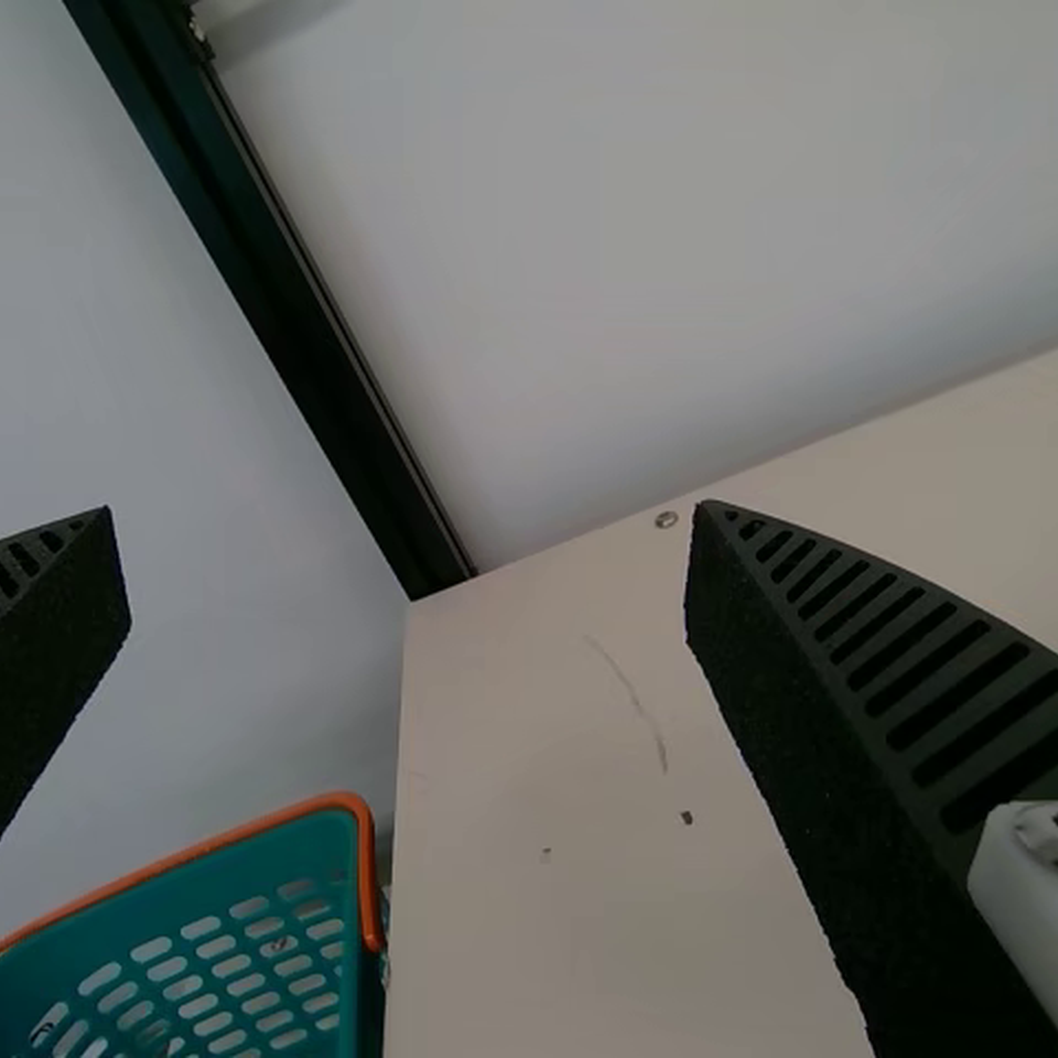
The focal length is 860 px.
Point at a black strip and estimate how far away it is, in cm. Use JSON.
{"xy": [142, 42], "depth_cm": 41.3}
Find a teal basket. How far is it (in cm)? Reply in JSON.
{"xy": [230, 953], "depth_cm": 53.8}
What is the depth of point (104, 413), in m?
0.536
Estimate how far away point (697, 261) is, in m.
0.503
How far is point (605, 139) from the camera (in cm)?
47.0
